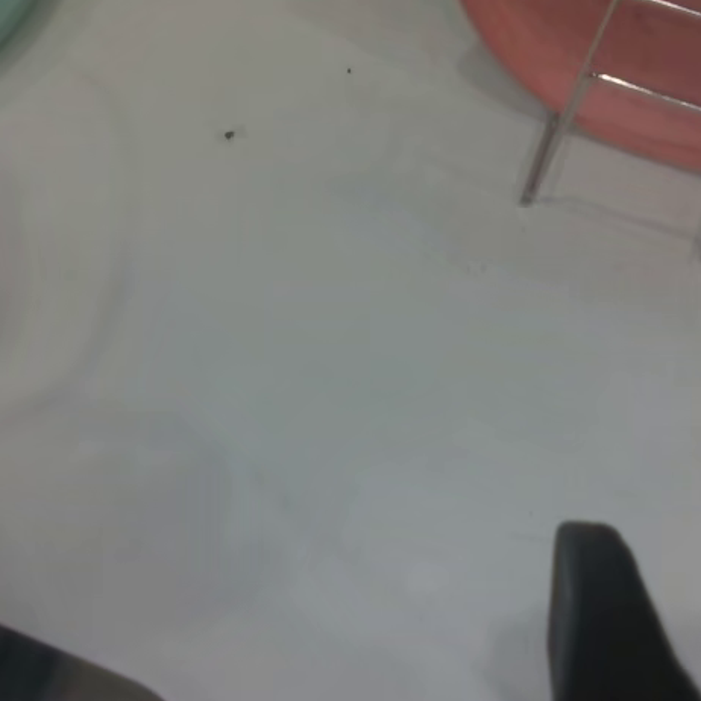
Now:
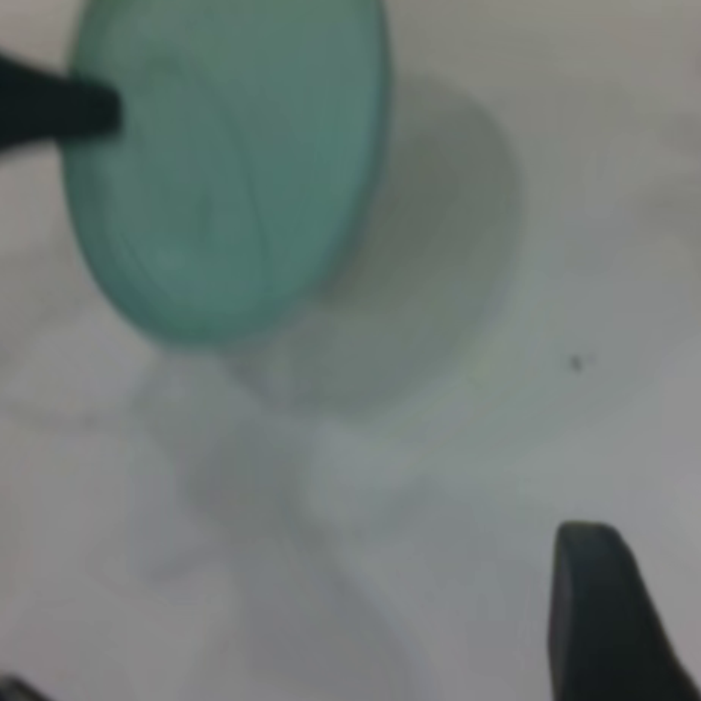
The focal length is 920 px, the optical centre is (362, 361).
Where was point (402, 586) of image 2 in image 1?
[52, 342]
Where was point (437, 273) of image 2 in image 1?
[101, 47]
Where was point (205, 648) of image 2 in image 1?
out of view
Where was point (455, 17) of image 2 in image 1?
out of view
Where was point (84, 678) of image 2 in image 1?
out of view
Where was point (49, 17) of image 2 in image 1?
out of view
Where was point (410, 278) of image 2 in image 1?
[72, 48]
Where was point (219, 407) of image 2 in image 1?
out of view
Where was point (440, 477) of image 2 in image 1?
[96, 242]
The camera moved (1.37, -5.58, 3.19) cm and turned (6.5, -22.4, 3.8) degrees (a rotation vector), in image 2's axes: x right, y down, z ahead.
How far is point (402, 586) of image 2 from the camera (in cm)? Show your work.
Same point in image 1: (52, 342)
Lens distortion: small
Corrected for the turn = (52, 342) rotated by (-6.5, 22.4, -3.8) degrees = (425, 454)
Disparity in y = 454 - 586 = -132 px
Pixels from centre = 454 - 361 = 93 px
Depth = (focal length · move down - pixels from centre · move ahead) / disparity = (920 · (-5.58) - 93 · 3.19) / (-132) = (-5133.6 - 296.67) / (-132) = -5430.27 / (-132) = 41.1 cm
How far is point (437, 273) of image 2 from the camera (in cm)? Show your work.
Same point in image 1: (101, 47)
Lens distortion: small
Corrected for the turn = (101, 47) rotated by (-6.5, 22.4, -3.8) degrees = (455, 174)
Disparity in y = 174 - 273 = -99 px
Pixels from centre = 174 - 361 = -187 px
Depth = (focal length · move down - pixels from centre · move ahead) / disparity = (920 · (-5.58) - (-187) · 3.19) / (-99) = (-5133.6 - (-596.53)) / (-99) = -4537.07 / (-99) = 45.8 cm
